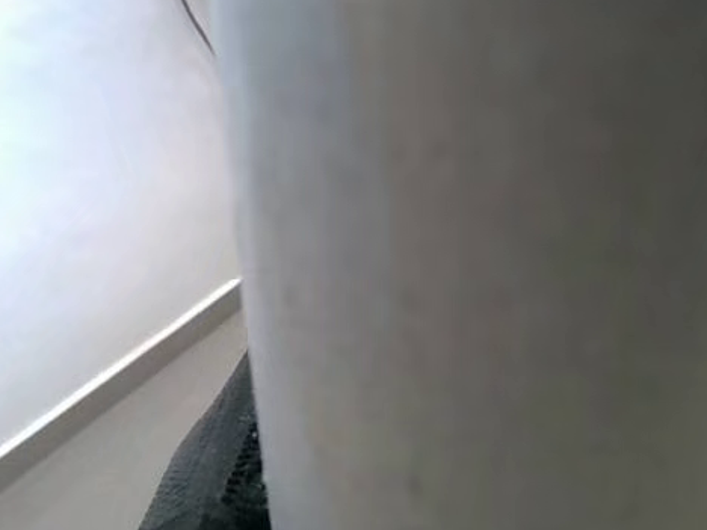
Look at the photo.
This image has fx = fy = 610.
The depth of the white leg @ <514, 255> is 5.0 cm.
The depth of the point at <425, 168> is 5.0 cm.
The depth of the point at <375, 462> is 6.1 cm.
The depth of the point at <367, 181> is 5.1 cm.
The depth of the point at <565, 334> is 5.1 cm.
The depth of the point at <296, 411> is 6.4 cm.
